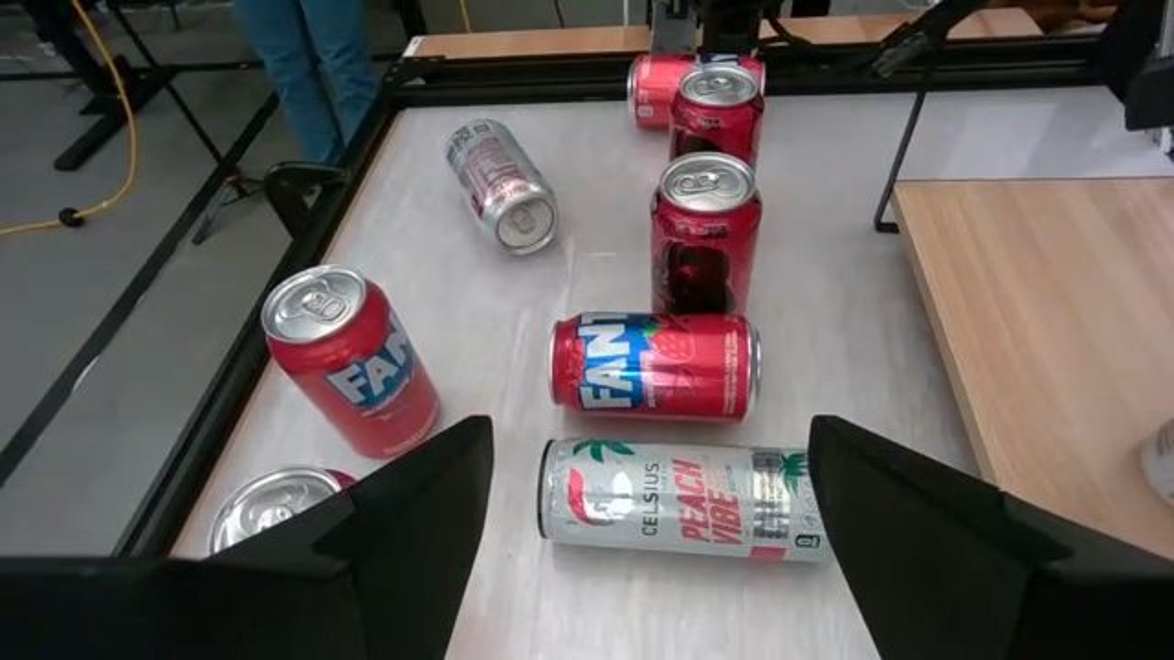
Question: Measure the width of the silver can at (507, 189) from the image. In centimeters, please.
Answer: 5.9 centimeters

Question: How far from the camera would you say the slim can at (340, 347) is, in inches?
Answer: 11.7 inches

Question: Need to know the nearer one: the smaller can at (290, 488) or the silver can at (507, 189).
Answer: the smaller can

